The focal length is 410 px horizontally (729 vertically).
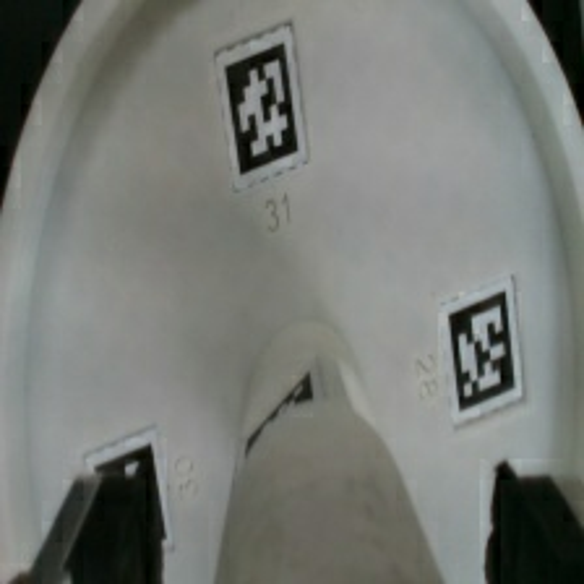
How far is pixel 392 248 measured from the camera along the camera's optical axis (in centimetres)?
14.0

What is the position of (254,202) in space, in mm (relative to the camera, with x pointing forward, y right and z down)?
(137, -14, -16)

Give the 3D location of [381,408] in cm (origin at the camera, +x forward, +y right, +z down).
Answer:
(14.4, 3.0, 2.4)

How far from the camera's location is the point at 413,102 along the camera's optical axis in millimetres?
136

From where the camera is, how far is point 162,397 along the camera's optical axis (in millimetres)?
140

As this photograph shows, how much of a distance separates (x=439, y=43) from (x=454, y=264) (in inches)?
1.64

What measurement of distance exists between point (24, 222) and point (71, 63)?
0.030 metres

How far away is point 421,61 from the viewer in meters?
0.135

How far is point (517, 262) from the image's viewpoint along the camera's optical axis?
14.2 centimetres

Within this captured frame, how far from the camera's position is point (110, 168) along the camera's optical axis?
0.133 metres

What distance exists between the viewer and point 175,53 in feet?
0.431

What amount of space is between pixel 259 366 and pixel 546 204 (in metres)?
0.102

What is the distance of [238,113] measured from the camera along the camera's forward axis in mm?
134

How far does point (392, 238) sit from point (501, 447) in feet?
0.190

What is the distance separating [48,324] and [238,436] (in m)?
0.065

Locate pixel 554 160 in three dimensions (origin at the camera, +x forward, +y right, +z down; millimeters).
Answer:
(138, 86, -24)

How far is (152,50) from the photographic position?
0.428 ft
